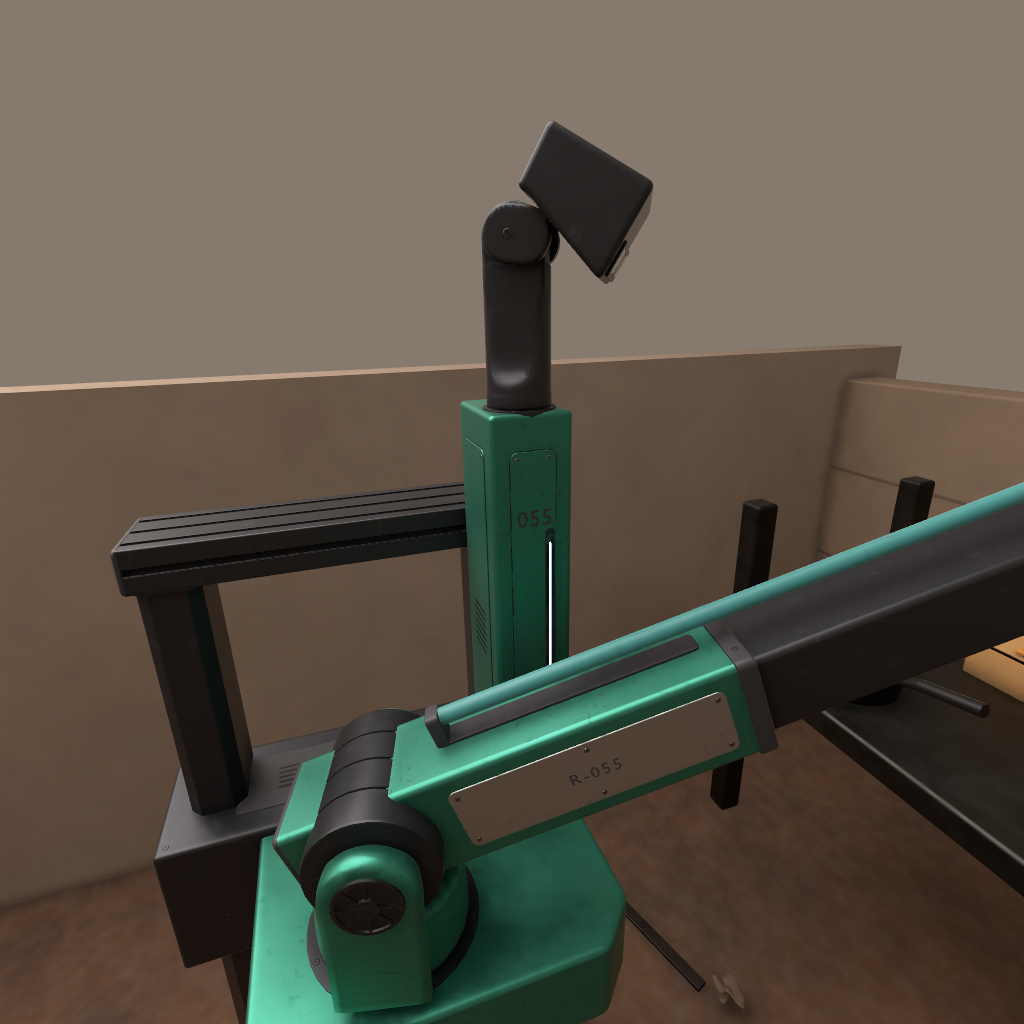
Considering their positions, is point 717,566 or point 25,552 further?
point 717,566

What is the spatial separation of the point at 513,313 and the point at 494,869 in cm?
55.2

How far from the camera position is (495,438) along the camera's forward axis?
507mm

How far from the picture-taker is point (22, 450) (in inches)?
49.61

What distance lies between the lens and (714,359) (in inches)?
69.29

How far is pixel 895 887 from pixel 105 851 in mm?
2167

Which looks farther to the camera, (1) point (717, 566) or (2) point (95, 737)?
(1) point (717, 566)

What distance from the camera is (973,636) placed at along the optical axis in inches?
18.35

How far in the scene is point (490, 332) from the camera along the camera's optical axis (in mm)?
507

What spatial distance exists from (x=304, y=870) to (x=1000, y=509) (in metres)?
0.62

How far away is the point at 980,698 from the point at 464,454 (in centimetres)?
104.2

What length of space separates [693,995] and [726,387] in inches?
62.85

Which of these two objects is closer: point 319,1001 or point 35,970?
point 319,1001

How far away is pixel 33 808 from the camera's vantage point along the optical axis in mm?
1501

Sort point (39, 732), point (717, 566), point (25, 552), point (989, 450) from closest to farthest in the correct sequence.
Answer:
point (25, 552), point (39, 732), point (989, 450), point (717, 566)

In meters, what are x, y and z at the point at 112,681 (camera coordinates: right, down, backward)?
(-1.021, 0.433, -1.469)

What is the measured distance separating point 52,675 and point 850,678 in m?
1.72

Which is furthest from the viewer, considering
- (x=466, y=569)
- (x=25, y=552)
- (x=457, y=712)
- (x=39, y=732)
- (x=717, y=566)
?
(x=717, y=566)

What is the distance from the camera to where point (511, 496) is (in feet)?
1.73

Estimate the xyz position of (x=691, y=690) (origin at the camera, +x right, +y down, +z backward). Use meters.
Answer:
(0.140, 0.139, -0.447)

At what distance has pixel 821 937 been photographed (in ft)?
4.70

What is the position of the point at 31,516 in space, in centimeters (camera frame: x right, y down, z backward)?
(-108.9, 1.0, -130.3)

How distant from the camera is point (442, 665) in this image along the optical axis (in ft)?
5.82
